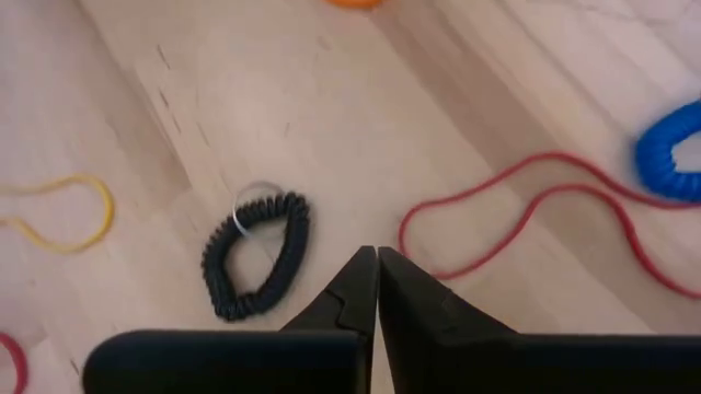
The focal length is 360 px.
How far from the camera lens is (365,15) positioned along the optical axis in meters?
0.16

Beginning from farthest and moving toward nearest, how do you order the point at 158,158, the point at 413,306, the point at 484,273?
1. the point at 158,158
2. the point at 484,273
3. the point at 413,306

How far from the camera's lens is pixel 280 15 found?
16.9 cm

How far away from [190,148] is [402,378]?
0.14m

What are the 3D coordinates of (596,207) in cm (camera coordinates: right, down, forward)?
(9.8, 0.3, 13.8)

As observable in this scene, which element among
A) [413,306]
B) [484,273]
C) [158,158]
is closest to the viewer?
[413,306]

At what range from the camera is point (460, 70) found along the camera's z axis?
154 millimetres

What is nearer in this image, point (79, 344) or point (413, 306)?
point (413, 306)

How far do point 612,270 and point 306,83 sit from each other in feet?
0.48

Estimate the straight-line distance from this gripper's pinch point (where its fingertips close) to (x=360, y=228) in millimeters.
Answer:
41

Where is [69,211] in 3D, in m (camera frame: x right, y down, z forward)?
(-0.133, 0.006, 0.168)

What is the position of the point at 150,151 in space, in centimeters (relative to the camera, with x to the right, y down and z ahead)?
(-9.4, -2.3, 16.7)

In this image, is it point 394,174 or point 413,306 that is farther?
point 394,174

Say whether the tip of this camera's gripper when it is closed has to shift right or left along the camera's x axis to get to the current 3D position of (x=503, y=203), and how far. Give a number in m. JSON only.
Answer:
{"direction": "right", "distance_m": 0.052}

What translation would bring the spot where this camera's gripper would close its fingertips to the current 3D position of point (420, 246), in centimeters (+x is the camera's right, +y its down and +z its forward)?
(1.9, 0.1, 3.6)

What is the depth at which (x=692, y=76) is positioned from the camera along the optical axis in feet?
0.46

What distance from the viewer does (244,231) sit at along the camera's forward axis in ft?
0.49

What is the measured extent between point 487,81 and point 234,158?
0.381 feet

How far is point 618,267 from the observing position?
0.440 feet

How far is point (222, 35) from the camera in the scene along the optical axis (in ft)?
0.56

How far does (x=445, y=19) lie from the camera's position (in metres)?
0.16

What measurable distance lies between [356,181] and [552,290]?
0.09m

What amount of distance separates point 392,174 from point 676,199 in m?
0.11

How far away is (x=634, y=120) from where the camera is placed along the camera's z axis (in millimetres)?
141

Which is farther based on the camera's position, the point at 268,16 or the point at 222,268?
the point at 268,16

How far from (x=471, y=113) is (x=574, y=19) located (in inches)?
2.39

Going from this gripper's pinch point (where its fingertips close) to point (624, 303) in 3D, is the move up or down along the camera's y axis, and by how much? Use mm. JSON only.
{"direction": "down", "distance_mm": 21}
